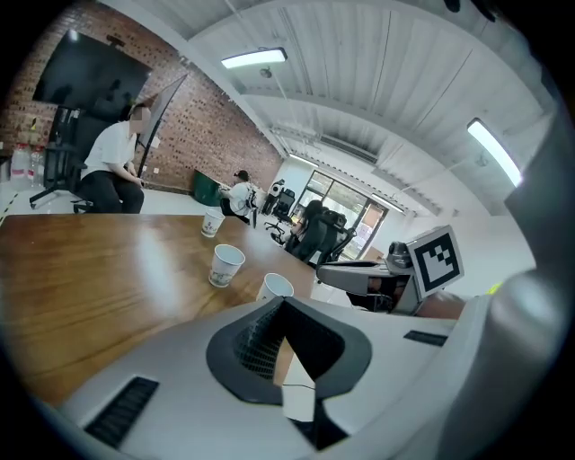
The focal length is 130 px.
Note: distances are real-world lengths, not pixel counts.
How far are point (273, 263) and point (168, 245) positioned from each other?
38.5cm

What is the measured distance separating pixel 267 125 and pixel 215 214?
4473mm

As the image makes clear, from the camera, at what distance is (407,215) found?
4.109 metres

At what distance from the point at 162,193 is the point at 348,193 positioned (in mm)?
5759

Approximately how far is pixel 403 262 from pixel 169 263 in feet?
1.489

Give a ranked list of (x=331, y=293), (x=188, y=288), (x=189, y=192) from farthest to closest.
(x=189, y=192)
(x=331, y=293)
(x=188, y=288)

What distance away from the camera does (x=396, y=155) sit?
2.250 metres

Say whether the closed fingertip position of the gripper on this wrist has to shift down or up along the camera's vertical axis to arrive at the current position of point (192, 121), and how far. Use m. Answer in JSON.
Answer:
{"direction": "up", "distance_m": 2.102}

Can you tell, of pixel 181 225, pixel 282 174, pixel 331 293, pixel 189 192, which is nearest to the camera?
pixel 181 225

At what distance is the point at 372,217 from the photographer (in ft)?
15.848

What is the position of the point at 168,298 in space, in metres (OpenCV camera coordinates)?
(-0.223, 0.141, 0.196)

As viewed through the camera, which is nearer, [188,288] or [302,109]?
[188,288]

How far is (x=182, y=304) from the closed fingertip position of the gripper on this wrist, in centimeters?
24.7

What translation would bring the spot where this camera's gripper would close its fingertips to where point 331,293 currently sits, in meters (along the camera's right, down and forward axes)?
(0.825, 1.140, 2.079)

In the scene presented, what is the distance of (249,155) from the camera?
389.1 cm

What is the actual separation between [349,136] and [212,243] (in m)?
3.569

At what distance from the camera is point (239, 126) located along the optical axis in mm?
2969

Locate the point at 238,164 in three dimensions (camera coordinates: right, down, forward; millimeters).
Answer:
(-1353, -1829, 3740)

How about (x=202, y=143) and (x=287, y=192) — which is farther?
(x=287, y=192)

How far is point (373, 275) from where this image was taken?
0.490 feet

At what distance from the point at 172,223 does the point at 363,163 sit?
3.686m

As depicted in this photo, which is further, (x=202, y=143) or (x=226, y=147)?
(x=226, y=147)

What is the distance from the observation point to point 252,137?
3.588 m

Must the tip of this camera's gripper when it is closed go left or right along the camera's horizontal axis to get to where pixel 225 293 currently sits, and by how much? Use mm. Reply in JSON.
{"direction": "left", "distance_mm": 150}

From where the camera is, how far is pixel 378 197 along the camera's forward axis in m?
4.062

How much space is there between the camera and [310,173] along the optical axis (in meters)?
5.266

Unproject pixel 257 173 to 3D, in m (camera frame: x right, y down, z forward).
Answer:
(-0.967, -1.907, 4.717)
